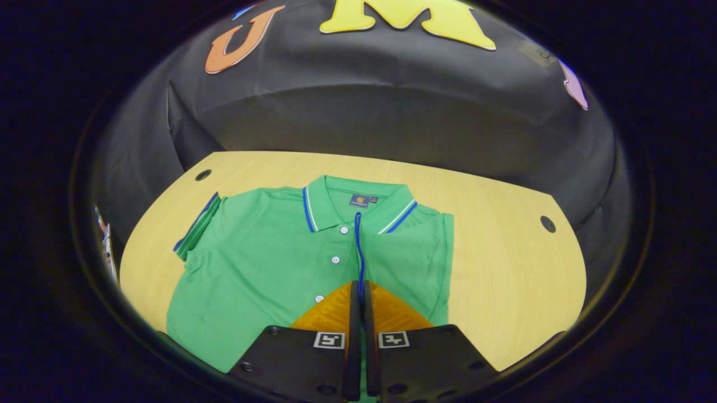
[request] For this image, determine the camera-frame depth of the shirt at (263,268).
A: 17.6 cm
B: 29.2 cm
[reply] A: 17.6 cm
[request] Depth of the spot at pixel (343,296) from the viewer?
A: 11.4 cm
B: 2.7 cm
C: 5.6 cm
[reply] A: 11.4 cm
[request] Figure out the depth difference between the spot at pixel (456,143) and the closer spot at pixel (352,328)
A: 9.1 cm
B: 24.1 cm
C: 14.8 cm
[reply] B: 24.1 cm
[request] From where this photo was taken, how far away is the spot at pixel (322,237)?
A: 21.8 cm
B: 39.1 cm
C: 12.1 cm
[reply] A: 21.8 cm
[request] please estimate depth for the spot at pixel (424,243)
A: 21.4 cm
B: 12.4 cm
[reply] A: 21.4 cm
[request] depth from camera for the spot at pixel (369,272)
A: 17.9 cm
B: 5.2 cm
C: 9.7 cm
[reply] A: 17.9 cm
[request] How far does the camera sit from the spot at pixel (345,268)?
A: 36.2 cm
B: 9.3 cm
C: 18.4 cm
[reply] C: 18.4 cm
